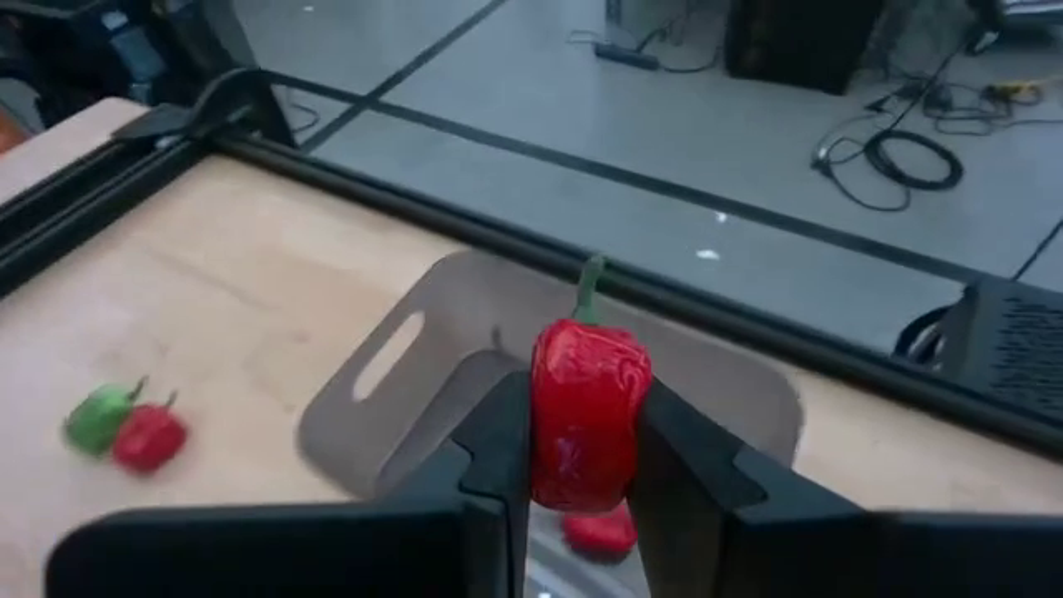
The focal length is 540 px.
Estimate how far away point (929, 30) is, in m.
2.308
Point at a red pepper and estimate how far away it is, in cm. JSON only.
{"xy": [585, 417], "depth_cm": 9.1}
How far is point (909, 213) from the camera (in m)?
1.647
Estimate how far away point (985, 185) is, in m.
1.721
